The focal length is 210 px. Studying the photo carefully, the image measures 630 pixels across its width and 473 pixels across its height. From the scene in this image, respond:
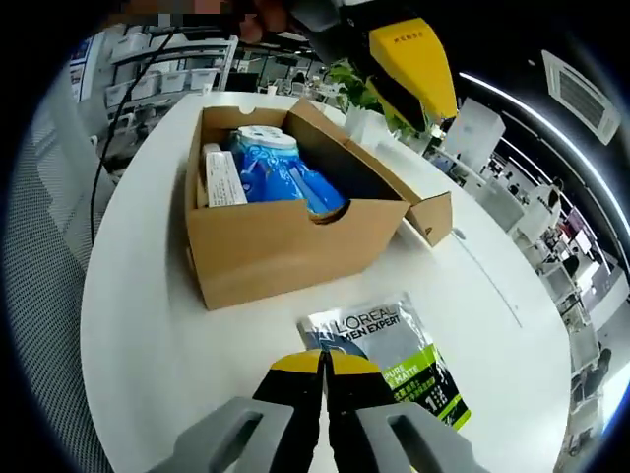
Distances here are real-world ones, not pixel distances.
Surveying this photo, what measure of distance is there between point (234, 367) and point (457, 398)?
196 mm

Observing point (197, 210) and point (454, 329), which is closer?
point (197, 210)

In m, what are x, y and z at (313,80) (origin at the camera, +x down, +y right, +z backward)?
(-5.059, -0.329, -4.528)

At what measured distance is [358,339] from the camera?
15.4 centimetres

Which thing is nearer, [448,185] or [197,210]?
[197,210]

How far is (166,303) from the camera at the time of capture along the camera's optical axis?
0.124 meters

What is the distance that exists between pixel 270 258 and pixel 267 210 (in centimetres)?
3.6

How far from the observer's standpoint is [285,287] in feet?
0.518

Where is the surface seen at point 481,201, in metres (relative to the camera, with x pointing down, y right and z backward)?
(-0.446, 1.352, -1.379)

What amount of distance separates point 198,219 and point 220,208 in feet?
0.036

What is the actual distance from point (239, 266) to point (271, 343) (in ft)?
0.206

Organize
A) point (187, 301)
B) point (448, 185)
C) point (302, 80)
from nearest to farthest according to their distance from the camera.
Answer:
1. point (187, 301)
2. point (448, 185)
3. point (302, 80)

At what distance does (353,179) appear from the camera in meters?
0.196

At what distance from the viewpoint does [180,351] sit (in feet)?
0.346

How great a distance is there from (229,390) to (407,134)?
29.67 inches

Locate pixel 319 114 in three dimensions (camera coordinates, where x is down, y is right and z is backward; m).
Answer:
(-0.264, -0.010, -0.334)

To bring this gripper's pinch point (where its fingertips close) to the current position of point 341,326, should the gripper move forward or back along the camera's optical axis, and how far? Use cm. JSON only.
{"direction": "forward", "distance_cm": 3.1}

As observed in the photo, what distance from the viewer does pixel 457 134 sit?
3813mm

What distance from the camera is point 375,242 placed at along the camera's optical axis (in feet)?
0.554

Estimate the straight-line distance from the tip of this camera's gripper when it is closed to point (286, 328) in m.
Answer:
0.044

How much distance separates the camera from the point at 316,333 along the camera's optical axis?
0.149 metres

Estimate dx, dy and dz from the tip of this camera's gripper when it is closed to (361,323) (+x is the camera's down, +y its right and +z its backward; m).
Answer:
(0.004, 0.020, -0.038)

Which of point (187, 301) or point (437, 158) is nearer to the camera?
point (187, 301)

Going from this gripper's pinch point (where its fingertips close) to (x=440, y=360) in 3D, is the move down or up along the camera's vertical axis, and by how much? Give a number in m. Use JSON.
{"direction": "down", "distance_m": 0.048}

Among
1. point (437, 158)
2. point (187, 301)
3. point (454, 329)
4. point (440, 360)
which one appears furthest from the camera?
point (437, 158)

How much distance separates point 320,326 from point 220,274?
0.085m

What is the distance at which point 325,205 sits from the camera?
0.170m
